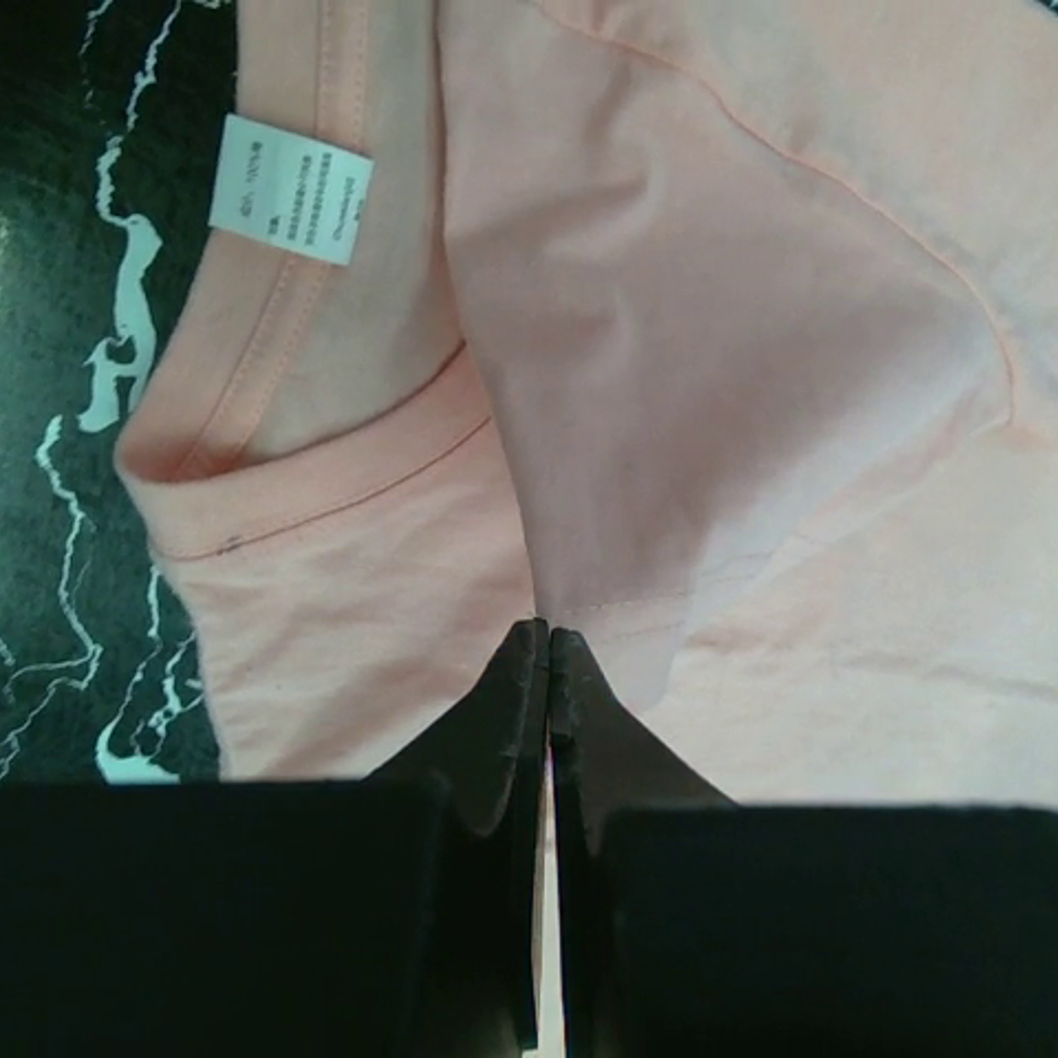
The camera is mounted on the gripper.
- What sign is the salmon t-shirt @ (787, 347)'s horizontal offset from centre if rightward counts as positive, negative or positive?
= positive
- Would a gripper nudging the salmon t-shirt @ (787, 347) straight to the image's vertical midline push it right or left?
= left
